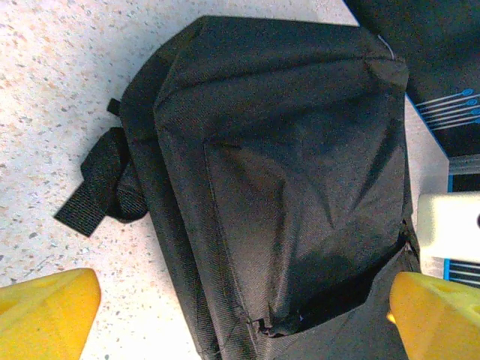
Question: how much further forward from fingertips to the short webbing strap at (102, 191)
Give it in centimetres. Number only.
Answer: 9.5

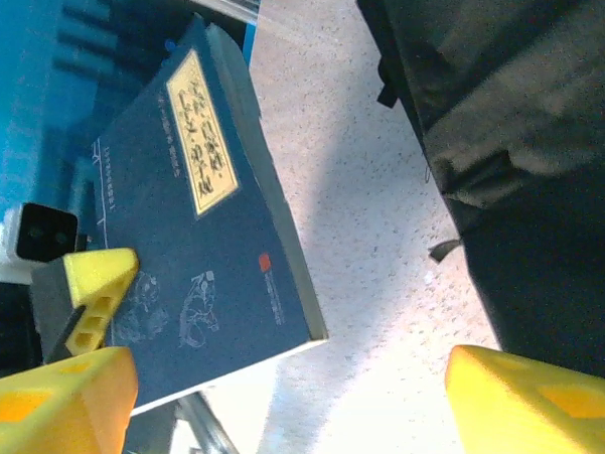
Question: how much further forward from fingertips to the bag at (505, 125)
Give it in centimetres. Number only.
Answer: 13.5

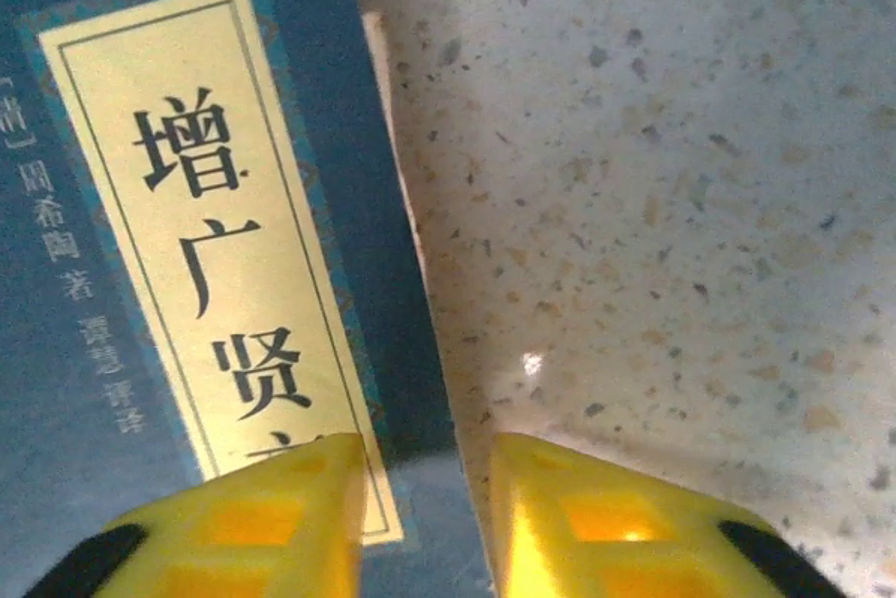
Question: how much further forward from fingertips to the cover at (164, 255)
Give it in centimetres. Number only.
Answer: 0.7

